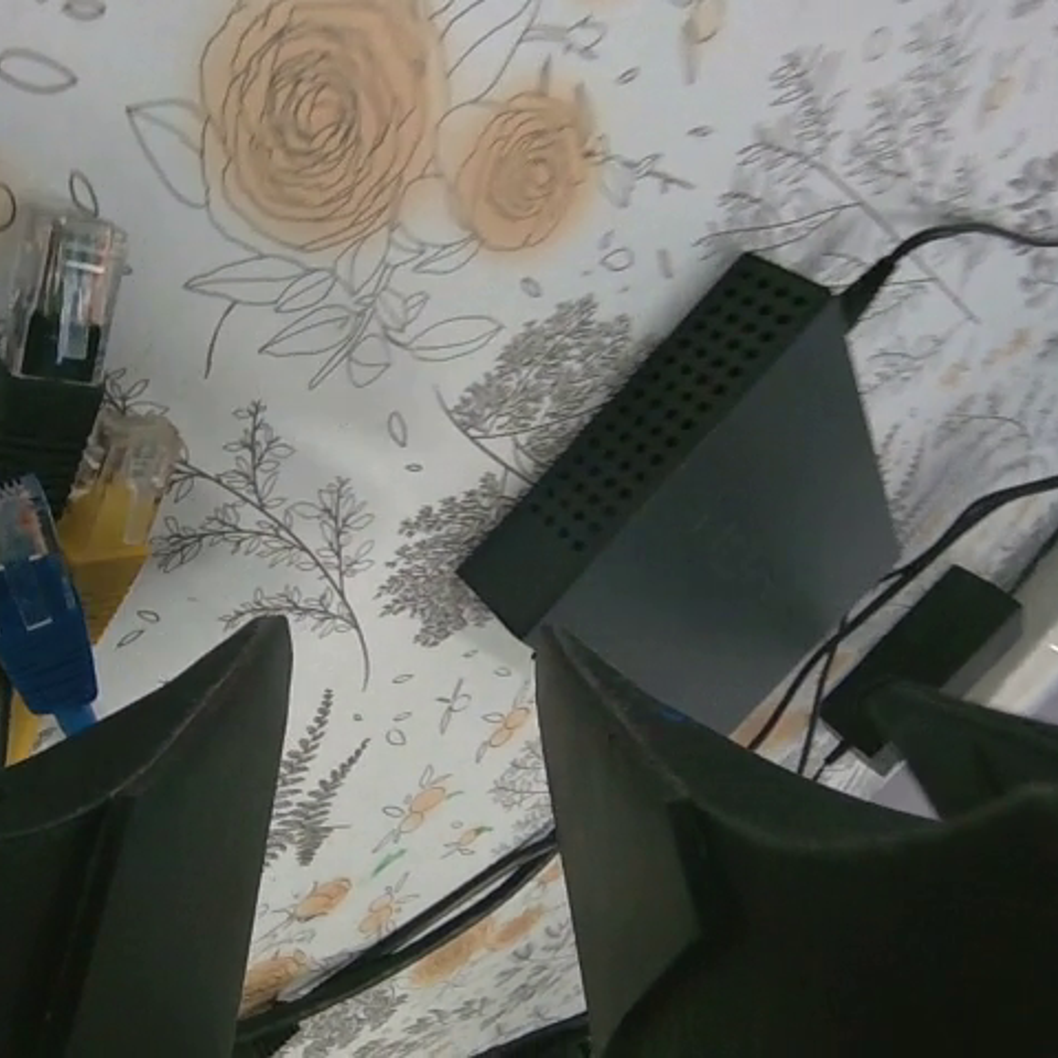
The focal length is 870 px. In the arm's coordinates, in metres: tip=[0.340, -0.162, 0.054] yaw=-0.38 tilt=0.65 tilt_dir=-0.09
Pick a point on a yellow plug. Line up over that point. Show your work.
Yellow plug: pixel (133, 452)
Going straight down, the gripper lands at: (309, 539)
Gap right in the picture ≈ -0.030 m
Gap up in the picture ≈ 0.035 m
Picture right, in the arm's axes = (cos(yaw), sin(yaw)) = (cos(-0.38), sin(-0.38)) = (0.929, -0.371)
Picture up, in the arm's axes = (-sin(yaw), cos(yaw)) = (0.371, 0.929)
Move = gap right * picture right + gap up * picture up = -0.030 * (0.929, -0.371) + 0.035 * (0.371, 0.929) = (-0.015, 0.044) m
New position = tip + move = (0.340, -0.162) + (-0.015, 0.044) = (0.325, -0.118) m
Length of the move = sqrt((-0.015)^2 + 0.044^2) = 0.046 m
Lined up already (within 0.02 m)? 0.046 >= 0.02, so no
